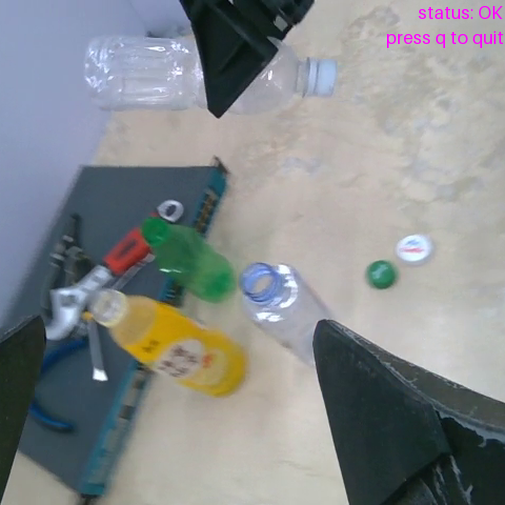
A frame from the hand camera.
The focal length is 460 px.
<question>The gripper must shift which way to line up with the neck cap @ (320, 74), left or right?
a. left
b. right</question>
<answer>b</answer>
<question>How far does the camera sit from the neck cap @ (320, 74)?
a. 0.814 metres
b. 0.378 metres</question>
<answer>b</answer>
